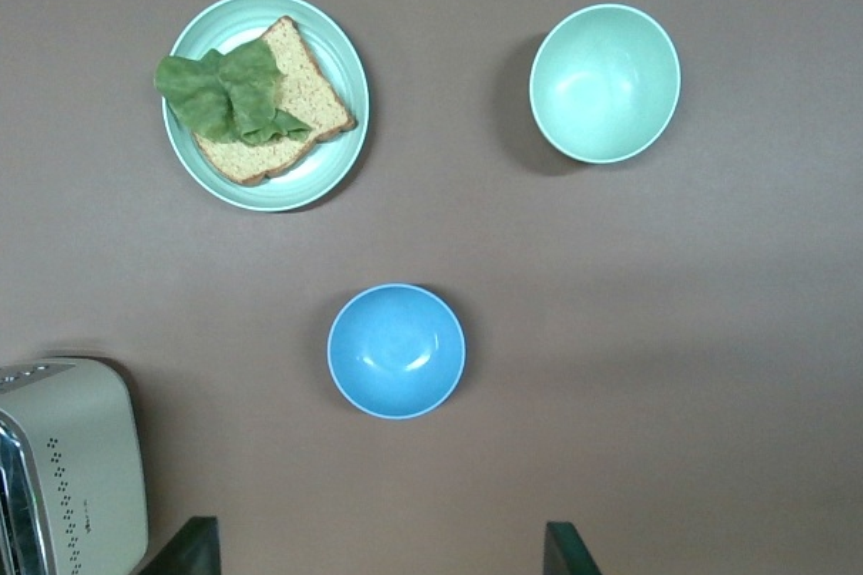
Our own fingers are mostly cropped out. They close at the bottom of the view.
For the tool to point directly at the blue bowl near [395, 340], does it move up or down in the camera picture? Up, toward the blue bowl near [395, 340].
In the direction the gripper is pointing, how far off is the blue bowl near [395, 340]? The blue bowl near [395, 340] is 422 millimetres ahead.
